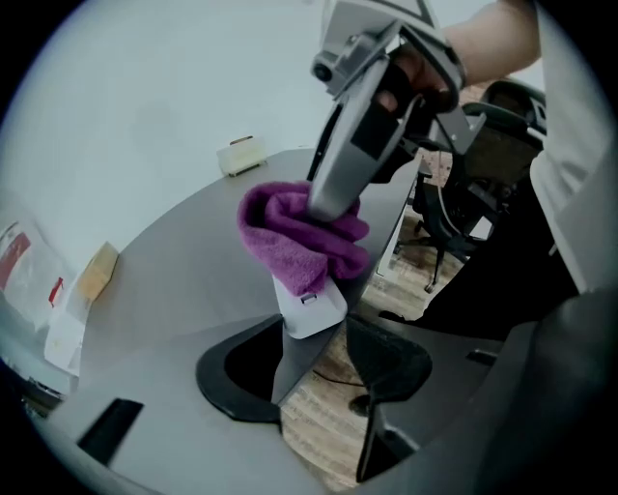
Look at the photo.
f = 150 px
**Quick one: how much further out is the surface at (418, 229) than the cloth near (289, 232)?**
105.1 cm

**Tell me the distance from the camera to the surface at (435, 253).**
95.7 cm

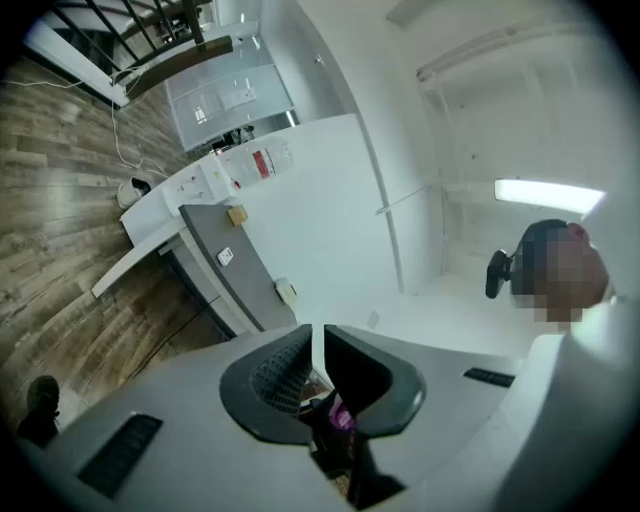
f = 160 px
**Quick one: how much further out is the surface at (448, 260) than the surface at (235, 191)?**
129.6 cm

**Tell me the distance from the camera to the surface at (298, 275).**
147.3 cm

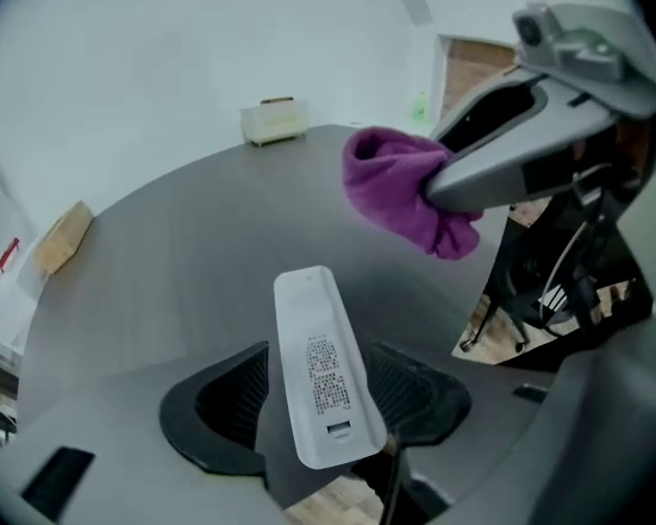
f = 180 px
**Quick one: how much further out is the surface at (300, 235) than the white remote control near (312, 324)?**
8.9 cm

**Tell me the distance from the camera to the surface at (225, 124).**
48.0 cm

